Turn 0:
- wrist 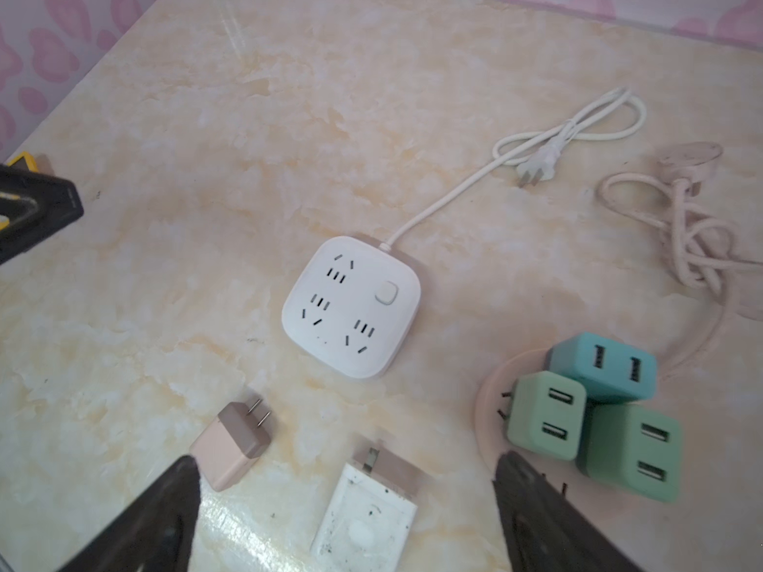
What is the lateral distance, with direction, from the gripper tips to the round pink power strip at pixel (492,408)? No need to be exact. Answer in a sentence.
The lateral move that lines the hand up with the round pink power strip at pixel (492,408) is 102 millimetres right.
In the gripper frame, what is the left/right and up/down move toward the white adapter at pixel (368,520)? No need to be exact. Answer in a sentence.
In the plane perpendicular to the gripper's axis, the tool must move to align with the white adapter at pixel (368,520) by 16 millimetres right and 133 millimetres down.
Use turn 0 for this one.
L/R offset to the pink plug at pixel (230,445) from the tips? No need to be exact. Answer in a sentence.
The lateral shift required before the jaws line up with the pink plug at pixel (230,445) is 84 millimetres left.
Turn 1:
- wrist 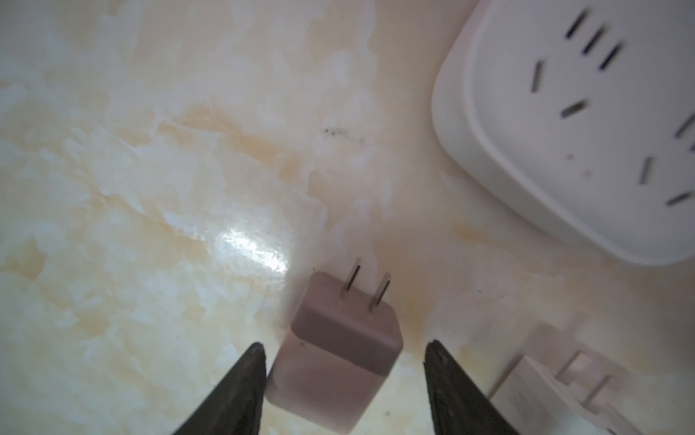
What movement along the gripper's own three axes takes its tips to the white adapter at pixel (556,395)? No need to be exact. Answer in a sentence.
In the end effector's own frame, reaching the white adapter at pixel (556,395) takes a move of 83 millimetres right, 12 millimetres down and 7 millimetres back.
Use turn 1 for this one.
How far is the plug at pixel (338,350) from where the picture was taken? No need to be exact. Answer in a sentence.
The camera sees the plug at pixel (338,350) at a depth of 86 millimetres.
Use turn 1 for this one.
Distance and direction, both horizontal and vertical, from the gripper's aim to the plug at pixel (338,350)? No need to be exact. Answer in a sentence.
To point right at the plug at pixel (338,350), I need to shift 1 millimetre left and 10 millimetres up.
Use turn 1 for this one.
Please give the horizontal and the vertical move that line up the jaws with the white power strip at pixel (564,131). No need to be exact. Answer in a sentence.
The in-plane displacement between the gripper axis and the white power strip at pixel (564,131) amounts to 62 millimetres right and 77 millimetres up.
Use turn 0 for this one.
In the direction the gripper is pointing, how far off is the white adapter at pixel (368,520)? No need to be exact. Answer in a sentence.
Only counting the approach direction, the white adapter at pixel (368,520) is forward of the fingertip plane by 63 millimetres.
